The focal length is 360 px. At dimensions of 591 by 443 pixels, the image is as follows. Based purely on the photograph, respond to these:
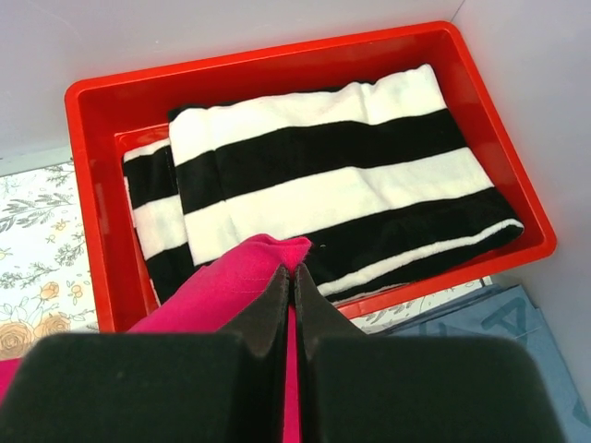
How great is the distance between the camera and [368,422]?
29 millimetres

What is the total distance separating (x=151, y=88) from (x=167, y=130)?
0.055 metres

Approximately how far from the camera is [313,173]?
1.246ft

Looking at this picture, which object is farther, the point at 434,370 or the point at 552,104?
the point at 552,104

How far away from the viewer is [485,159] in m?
0.414

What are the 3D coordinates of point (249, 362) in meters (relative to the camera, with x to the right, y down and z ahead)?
(-0.005, 0.016, 0.041)

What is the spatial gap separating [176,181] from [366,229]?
0.204 metres

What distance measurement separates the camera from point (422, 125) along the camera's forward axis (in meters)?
0.433

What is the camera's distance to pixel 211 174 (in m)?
0.370

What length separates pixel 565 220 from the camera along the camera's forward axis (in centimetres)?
35.1

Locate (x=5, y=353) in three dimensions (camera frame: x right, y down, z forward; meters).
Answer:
(-0.286, 0.126, 0.353)

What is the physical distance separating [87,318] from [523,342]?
0.460 metres

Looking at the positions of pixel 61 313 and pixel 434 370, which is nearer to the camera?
pixel 434 370

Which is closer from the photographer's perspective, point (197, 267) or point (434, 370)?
point (434, 370)

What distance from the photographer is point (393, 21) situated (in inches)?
16.13

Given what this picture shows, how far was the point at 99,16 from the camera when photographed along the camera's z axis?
301mm

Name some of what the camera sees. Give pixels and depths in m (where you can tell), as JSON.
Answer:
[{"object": "red cloth", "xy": [217, 290]}, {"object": "folded black-and-white striped cloth", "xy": [331, 185], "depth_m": 0.381}]

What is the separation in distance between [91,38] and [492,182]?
431 millimetres
